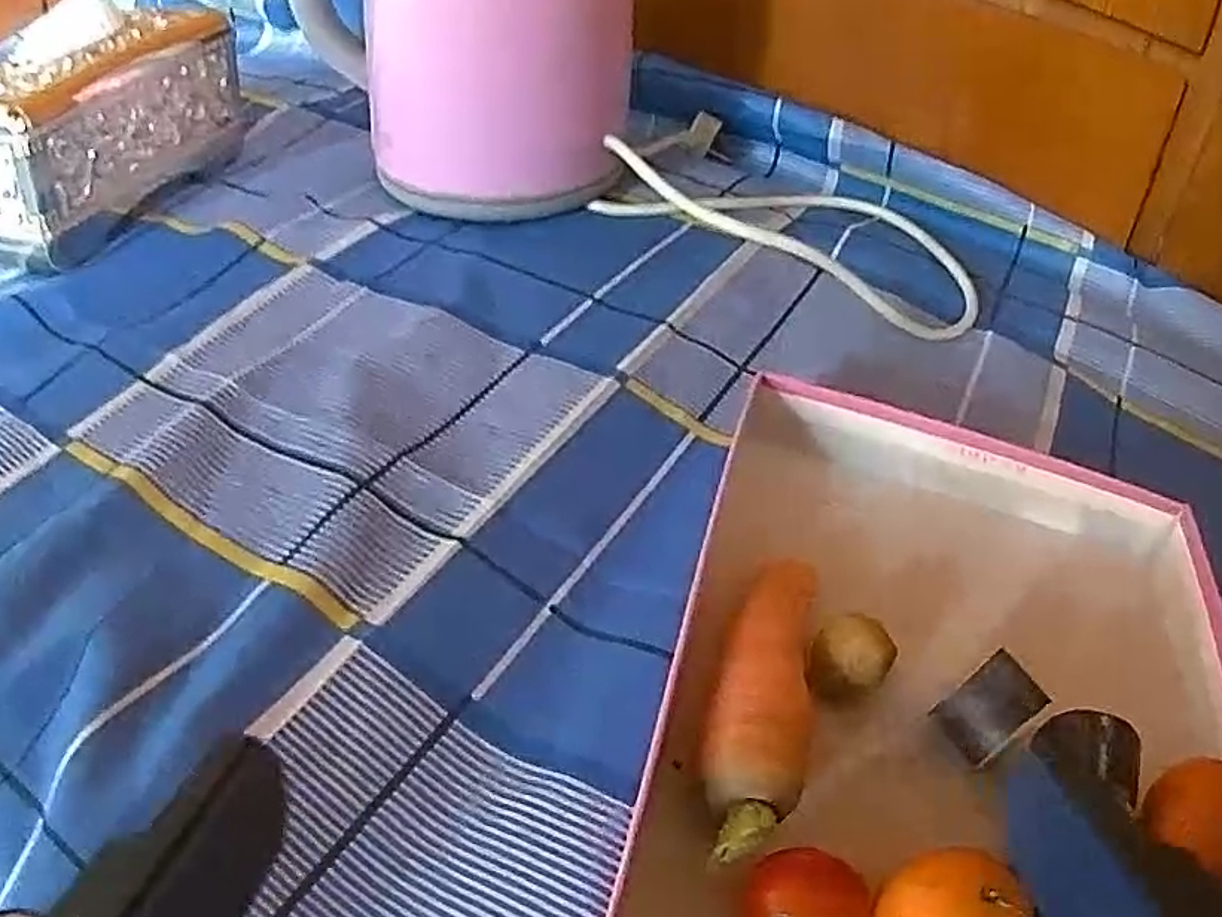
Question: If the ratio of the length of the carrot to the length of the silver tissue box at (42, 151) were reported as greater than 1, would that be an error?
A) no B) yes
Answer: B

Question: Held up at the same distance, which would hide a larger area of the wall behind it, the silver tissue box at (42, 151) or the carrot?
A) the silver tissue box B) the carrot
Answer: A

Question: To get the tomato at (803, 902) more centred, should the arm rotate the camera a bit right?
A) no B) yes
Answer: B

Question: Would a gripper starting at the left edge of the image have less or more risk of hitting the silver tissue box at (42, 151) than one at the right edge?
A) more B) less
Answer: A

